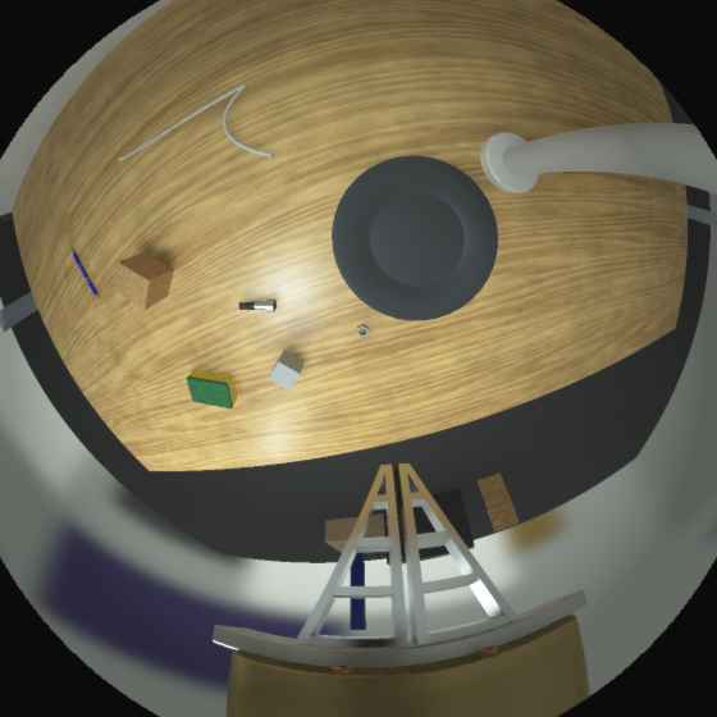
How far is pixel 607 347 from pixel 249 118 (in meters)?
0.800

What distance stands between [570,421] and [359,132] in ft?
8.354

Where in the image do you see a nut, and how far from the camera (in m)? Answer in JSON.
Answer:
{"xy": [364, 333], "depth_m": 0.371}

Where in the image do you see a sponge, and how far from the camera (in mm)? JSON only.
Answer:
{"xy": [211, 388], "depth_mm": 391}

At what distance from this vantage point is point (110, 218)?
24.5cm

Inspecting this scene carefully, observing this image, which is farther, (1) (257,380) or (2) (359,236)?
(1) (257,380)

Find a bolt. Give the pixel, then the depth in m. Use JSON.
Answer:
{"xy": [259, 305], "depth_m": 0.335}

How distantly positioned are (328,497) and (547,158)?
97.45 inches

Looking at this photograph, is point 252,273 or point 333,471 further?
point 333,471

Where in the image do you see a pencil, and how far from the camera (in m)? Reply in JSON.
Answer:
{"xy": [85, 273], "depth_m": 0.280}

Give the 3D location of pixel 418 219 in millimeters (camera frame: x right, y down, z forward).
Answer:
(76, -178, 287)

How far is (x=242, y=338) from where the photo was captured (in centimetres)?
37.7

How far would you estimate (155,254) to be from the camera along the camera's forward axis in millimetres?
294

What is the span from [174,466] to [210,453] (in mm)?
218

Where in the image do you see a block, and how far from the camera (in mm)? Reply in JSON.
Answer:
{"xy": [287, 370], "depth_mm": 364}

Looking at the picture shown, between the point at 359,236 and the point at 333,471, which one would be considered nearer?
the point at 359,236

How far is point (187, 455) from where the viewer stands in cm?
55.2

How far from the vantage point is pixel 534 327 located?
0.369 m

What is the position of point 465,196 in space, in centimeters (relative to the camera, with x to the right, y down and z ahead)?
(13.7, -20.8, 26.2)

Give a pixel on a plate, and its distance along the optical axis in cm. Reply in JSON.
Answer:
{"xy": [415, 238], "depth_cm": 30.1}

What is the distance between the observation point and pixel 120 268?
0.241 meters

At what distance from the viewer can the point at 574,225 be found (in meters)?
0.271

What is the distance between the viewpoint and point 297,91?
7.51 inches
